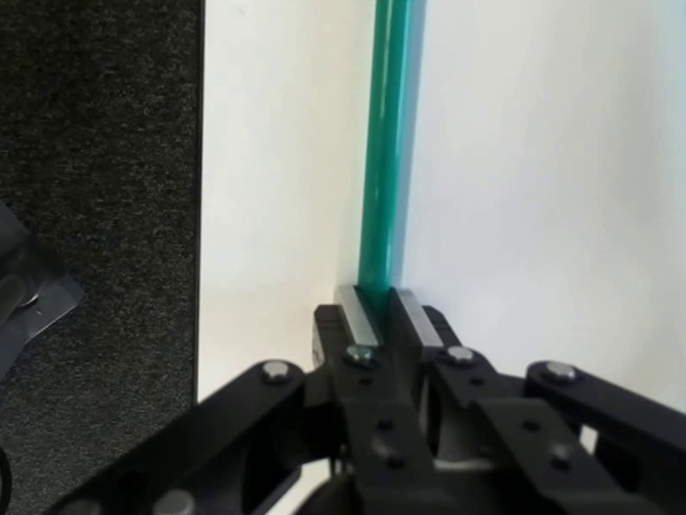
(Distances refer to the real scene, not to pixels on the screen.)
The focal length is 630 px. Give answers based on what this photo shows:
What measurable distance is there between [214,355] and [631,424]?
0.111 m

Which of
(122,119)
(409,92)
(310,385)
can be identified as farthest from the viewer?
(122,119)

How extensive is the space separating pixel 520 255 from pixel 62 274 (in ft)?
2.621

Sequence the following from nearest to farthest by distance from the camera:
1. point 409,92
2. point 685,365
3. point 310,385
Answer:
point 310,385
point 409,92
point 685,365

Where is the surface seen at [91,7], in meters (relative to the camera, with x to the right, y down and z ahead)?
(-0.330, -0.329, 0.792)

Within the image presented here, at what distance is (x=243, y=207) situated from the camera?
0.169 meters

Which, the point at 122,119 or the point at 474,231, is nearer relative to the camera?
the point at 474,231

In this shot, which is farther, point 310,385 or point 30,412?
point 30,412

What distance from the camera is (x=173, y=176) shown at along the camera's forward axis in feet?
2.885

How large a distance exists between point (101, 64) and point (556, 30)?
77.7 cm

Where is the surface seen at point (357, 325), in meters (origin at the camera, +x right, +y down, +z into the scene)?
(0.003, 0.016, 0.149)

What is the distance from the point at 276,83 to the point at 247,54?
0.010 m

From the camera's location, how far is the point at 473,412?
115 mm

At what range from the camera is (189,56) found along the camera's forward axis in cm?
83.3

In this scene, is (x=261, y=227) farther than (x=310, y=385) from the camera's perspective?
Yes

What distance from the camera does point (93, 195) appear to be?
865mm

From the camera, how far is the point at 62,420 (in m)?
0.978

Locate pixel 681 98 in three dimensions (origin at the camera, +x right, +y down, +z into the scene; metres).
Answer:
(0.088, -0.042, 0.177)

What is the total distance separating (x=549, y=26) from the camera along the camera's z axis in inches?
6.56

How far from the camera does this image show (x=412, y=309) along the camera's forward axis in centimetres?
15.8

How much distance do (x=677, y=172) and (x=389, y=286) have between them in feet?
0.280

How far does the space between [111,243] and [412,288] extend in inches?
31.38

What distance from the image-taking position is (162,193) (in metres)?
0.884
